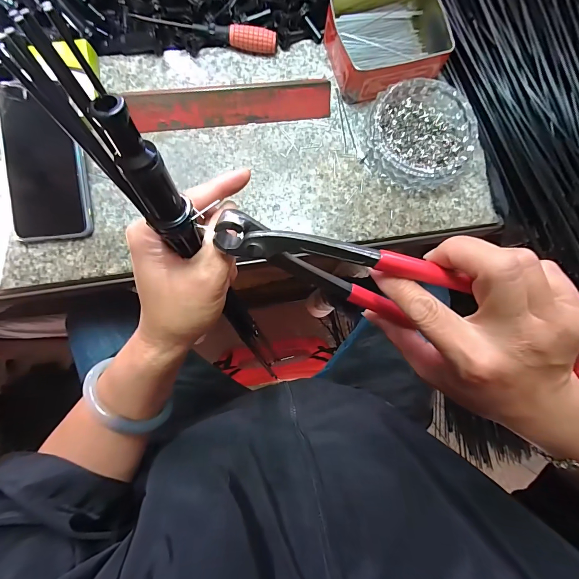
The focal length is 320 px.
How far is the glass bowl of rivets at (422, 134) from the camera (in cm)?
36.0
